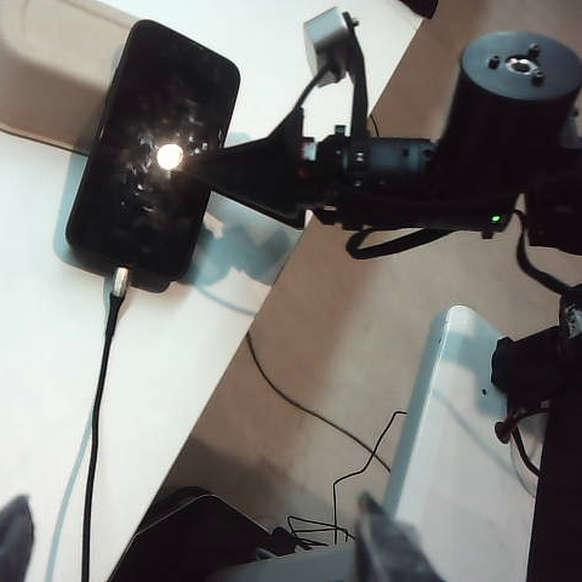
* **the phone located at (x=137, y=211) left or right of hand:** left
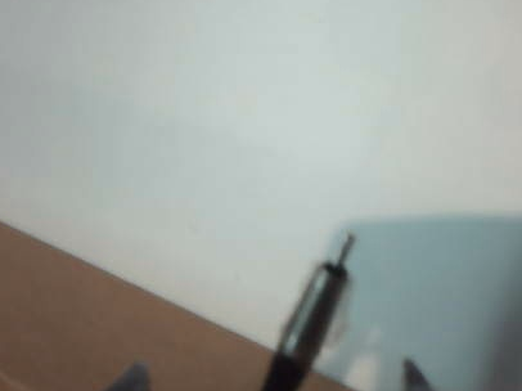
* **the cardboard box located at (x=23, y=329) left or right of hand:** left
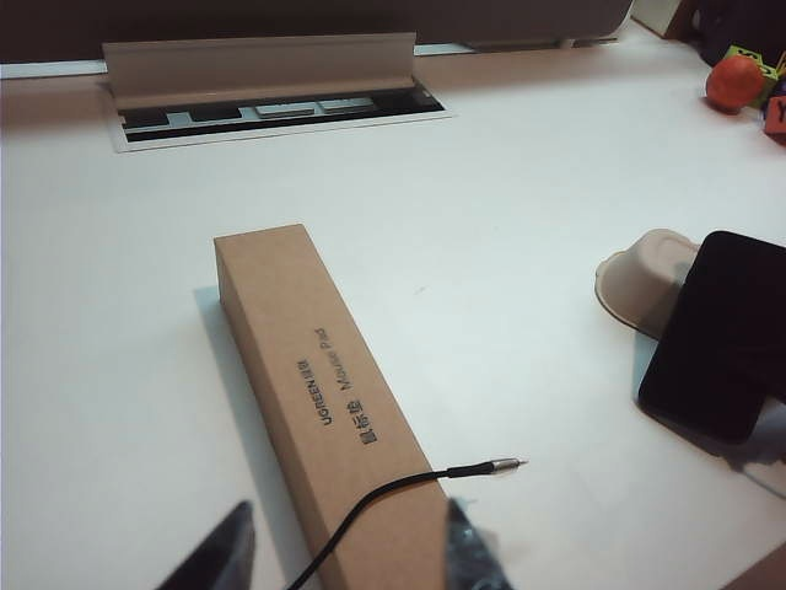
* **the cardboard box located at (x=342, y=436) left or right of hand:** left
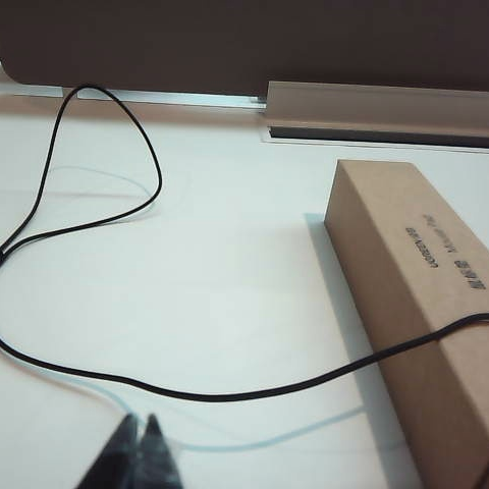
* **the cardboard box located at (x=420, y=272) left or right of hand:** right
